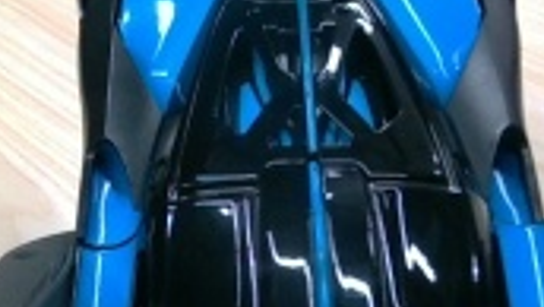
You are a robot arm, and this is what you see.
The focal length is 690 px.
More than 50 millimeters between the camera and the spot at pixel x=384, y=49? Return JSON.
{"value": true}

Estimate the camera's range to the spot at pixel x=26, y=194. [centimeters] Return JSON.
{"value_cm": 23.8}

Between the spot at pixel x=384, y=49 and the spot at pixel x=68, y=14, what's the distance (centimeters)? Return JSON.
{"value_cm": 23.9}

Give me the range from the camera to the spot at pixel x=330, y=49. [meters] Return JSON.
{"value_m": 0.090}

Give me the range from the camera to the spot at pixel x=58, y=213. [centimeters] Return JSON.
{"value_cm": 23.1}

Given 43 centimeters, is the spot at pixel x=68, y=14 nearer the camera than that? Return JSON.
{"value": true}

